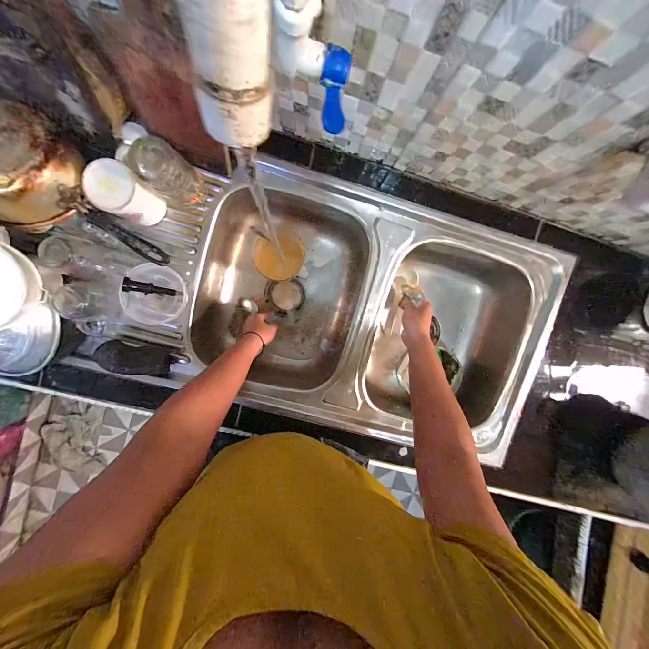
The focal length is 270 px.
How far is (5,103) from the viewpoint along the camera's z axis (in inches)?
14.74

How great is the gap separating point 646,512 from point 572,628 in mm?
899

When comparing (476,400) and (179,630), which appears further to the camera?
(476,400)

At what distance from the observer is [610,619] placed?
81.0cm

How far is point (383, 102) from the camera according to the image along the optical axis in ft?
1.255

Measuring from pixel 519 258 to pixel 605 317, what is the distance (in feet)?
0.908

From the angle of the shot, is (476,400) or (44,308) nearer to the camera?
(44,308)

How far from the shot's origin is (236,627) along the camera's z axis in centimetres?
17.4

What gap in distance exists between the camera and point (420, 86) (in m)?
0.342

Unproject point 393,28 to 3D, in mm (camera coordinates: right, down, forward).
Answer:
(72, -307, 283)

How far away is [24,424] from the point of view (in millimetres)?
1266

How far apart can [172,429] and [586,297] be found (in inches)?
36.10

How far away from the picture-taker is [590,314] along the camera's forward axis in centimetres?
66.9

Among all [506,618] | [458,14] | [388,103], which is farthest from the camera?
[388,103]

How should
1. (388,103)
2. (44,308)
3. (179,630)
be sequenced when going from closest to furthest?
(179,630) < (388,103) < (44,308)

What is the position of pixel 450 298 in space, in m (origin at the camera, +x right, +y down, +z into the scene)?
(0.353, -0.074, 0.764)

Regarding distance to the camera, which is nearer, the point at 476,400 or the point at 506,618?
the point at 506,618

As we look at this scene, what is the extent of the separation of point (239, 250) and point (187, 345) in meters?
0.255

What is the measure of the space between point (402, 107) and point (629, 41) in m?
0.218

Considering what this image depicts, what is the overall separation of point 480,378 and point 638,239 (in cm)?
41.2

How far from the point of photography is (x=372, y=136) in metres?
0.463

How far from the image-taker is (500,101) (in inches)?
13.01

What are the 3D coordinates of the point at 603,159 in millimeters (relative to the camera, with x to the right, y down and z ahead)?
(386, -228, 377)
